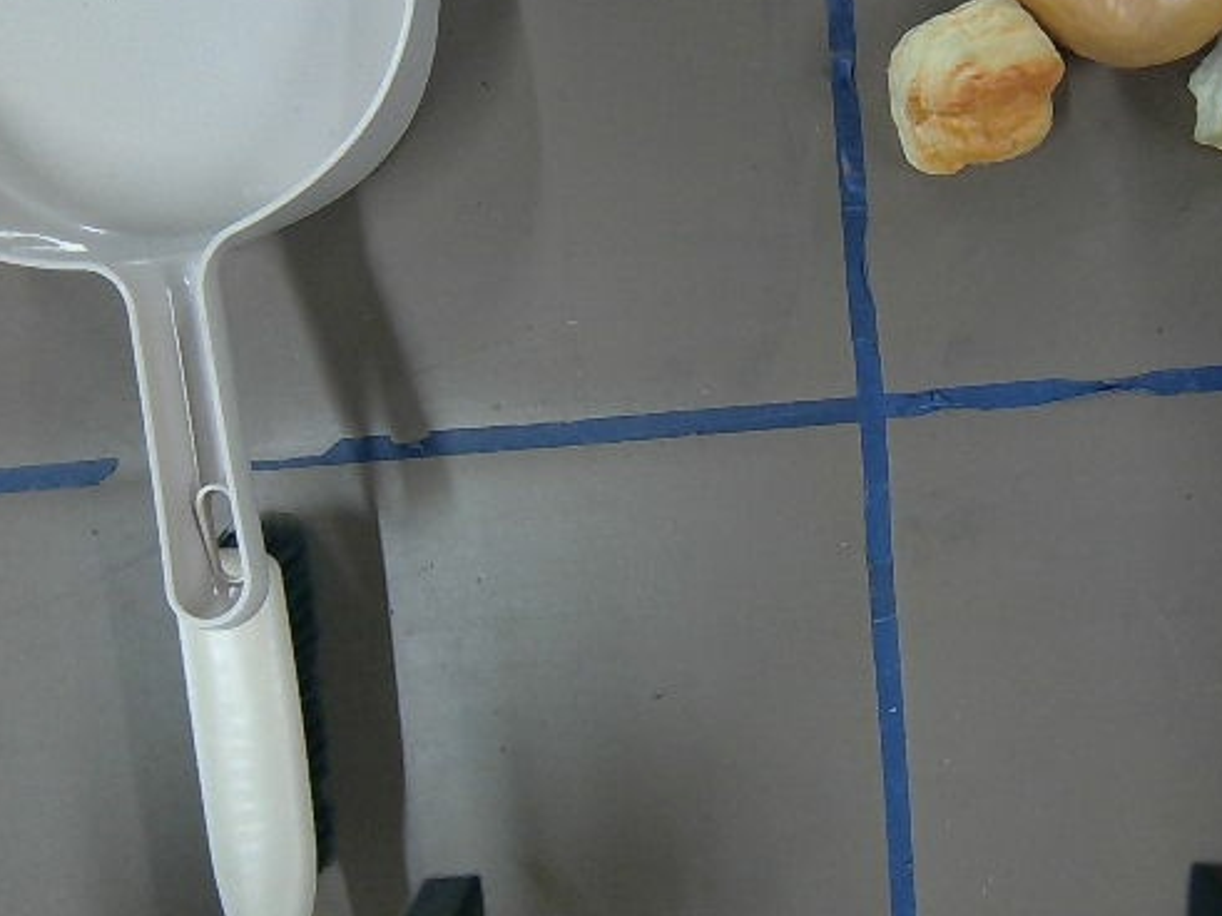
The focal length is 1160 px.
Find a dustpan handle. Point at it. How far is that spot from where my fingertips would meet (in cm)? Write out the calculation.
Where the fingertips would meet: at (827, 897), depth ≈ 16.0 cm
Dustpan handle: at (175, 299), depth ≈ 39.3 cm
Ahead = object depth − fingertip depth = 39.3 − 16.0 = 23.3 cm
Right of the fingertips ≈ -20.4 cm
Down from the fingertips ≈ -11.9 cm
Distance = √(ahead² + right² + down²) = √(23.3² + (-20.4)² + (-11.9)²) = 33.2 cm
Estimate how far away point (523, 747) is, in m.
0.472
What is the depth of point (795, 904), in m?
0.475
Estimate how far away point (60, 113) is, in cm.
44.9
